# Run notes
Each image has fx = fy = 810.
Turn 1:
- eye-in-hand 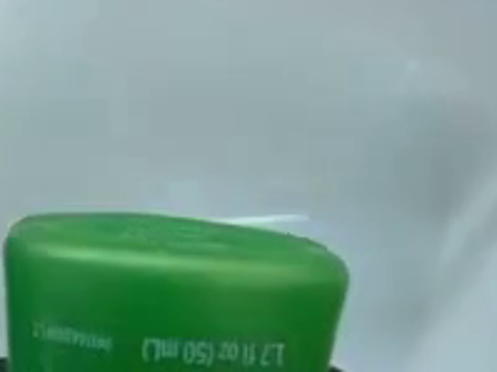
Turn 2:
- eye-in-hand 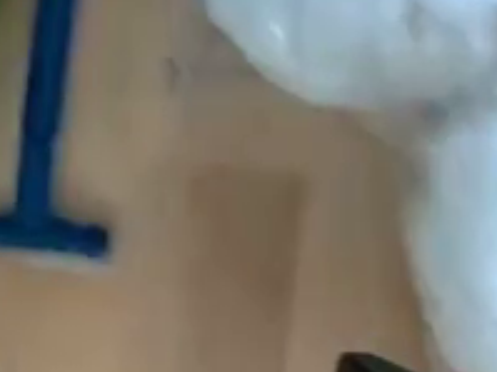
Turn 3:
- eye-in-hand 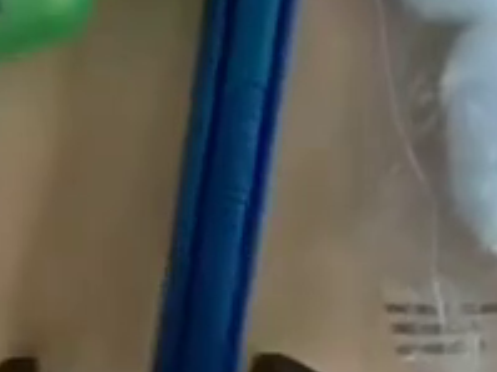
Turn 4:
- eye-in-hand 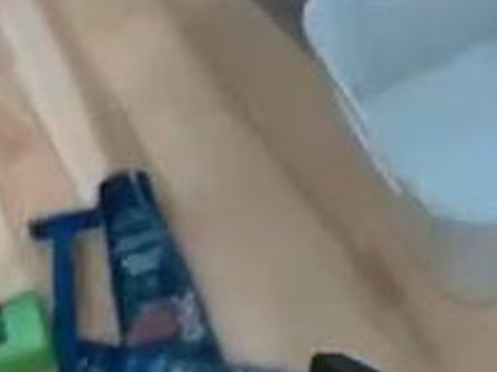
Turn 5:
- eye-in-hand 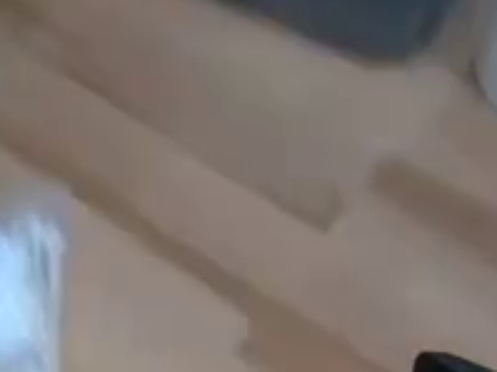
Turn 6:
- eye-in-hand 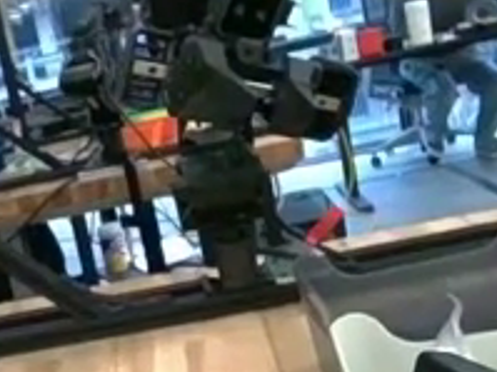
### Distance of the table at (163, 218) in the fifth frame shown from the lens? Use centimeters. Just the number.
31.8

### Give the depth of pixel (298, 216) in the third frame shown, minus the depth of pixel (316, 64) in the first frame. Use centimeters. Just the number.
-9.1

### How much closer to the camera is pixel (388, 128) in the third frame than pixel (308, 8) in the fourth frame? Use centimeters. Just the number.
25.2

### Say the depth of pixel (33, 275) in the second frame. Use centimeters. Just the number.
19.9

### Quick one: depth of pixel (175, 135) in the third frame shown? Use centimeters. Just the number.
10.1

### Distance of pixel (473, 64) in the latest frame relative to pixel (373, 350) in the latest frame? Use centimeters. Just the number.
441.5

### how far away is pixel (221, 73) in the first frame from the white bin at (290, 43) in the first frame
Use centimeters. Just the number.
1.7

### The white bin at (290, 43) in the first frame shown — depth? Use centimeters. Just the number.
19.6

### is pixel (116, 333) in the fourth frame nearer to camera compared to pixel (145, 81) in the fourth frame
Yep

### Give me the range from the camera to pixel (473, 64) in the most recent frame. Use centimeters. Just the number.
471.4

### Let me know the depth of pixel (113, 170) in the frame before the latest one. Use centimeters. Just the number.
32.8

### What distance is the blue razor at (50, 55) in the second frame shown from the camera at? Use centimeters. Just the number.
19.6

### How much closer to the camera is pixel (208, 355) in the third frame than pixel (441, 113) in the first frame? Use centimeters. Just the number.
10.0

